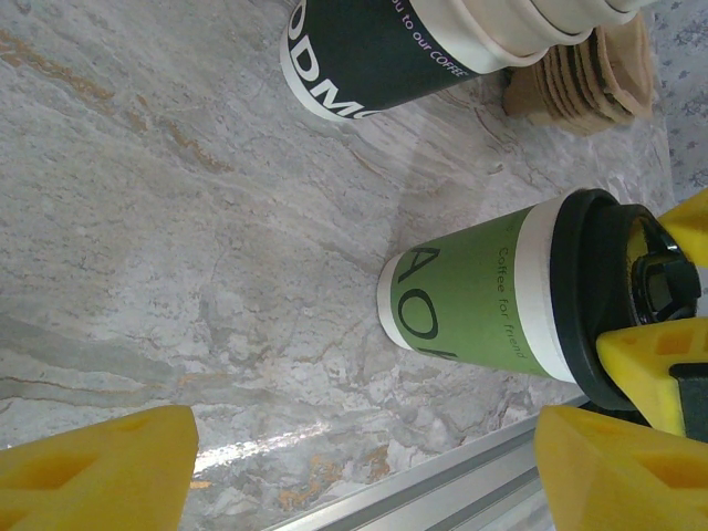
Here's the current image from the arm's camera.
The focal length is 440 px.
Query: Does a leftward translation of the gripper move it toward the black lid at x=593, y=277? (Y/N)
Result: N
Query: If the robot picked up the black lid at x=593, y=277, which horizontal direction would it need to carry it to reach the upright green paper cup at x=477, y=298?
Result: left
